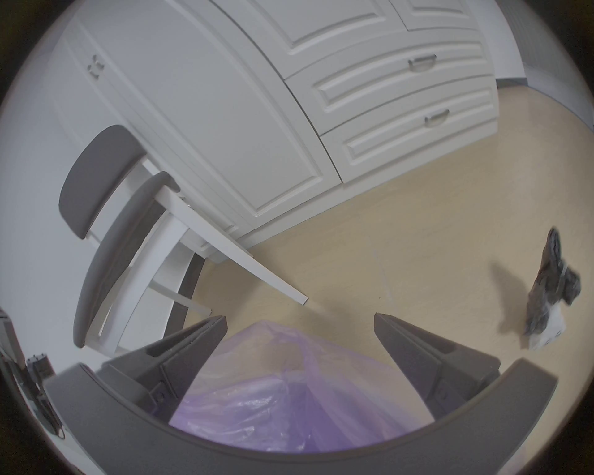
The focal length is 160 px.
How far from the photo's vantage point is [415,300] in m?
0.28

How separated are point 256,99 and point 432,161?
2.061ft

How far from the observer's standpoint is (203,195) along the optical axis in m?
0.54

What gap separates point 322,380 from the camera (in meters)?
0.27

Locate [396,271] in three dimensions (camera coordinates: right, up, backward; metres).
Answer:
(0.238, -0.079, -0.343)

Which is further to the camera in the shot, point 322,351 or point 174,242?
point 322,351

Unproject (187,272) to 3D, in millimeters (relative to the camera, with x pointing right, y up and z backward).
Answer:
(-685, -214, -876)

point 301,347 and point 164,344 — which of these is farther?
point 301,347

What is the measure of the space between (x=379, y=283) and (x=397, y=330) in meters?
0.33

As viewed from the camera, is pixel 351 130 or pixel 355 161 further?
pixel 355 161

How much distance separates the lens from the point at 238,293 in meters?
0.62

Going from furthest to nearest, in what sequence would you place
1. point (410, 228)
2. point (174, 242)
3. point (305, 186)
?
point (305, 186) → point (410, 228) → point (174, 242)

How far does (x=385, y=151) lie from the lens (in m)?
0.44

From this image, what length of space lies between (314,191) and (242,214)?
29.1 centimetres

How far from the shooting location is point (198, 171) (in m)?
0.47

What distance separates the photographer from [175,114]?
32.5cm

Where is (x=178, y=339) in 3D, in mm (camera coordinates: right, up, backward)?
(-52, -44, -53)

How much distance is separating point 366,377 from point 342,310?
0.16 m

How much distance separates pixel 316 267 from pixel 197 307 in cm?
55.1

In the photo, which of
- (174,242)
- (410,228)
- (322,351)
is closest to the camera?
(174,242)

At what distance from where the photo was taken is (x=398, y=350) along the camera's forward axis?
0.06 meters

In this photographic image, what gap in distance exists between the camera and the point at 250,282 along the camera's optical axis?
0.62 m

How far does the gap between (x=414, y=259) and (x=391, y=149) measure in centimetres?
35.1
